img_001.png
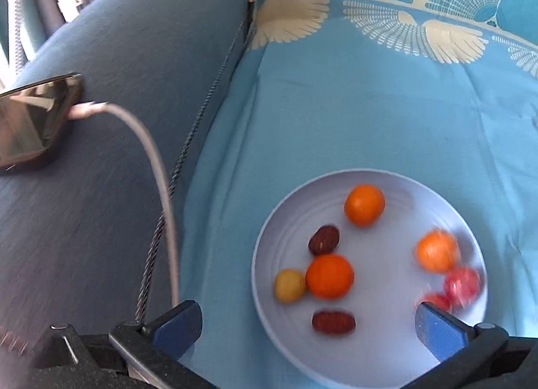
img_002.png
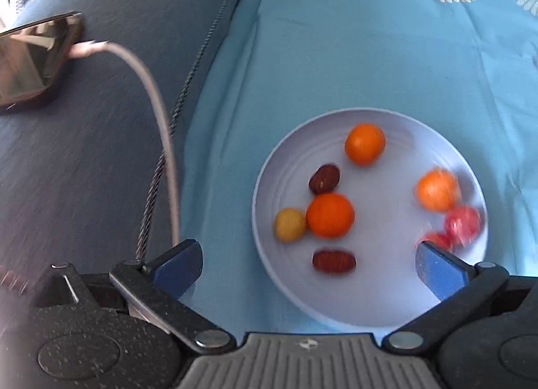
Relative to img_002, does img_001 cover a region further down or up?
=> up
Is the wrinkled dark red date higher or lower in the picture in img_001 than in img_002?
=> lower
